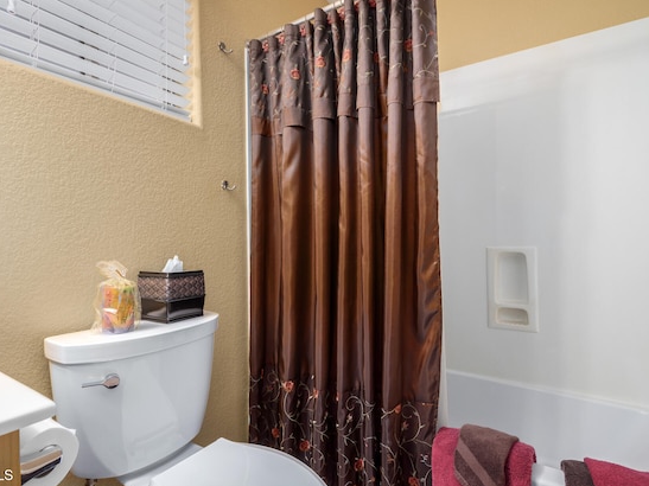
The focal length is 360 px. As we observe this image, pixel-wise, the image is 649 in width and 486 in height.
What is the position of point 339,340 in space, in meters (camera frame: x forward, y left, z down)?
(1.22, -0.05, 0.33)

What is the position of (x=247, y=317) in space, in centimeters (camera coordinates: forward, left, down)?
(151, 33, 32)

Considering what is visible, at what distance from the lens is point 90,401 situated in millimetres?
830

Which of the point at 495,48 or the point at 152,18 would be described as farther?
the point at 495,48

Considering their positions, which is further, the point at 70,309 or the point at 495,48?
the point at 495,48

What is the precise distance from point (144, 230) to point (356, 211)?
2.31 ft

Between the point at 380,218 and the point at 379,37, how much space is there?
58 centimetres

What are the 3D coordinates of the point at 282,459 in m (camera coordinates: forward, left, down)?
(1.00, 0.12, 0.61)

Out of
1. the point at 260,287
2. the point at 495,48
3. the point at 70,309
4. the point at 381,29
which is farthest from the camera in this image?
the point at 495,48

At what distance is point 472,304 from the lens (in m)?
1.81

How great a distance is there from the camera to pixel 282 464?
98 cm

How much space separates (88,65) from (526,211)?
1.78 m

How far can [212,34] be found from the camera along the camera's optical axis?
1.36 m

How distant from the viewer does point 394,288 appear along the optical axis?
3.67 ft

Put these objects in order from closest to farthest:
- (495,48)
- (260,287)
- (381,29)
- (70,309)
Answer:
(70,309) < (381,29) < (260,287) < (495,48)

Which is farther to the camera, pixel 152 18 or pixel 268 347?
pixel 268 347

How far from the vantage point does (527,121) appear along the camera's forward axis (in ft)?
5.53

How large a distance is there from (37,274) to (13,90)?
460mm

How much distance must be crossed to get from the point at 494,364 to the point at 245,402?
1.18m

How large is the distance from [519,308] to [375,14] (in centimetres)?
139

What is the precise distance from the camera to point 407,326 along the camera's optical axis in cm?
114

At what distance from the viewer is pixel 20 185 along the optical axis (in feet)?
2.82

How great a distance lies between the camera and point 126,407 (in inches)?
34.6
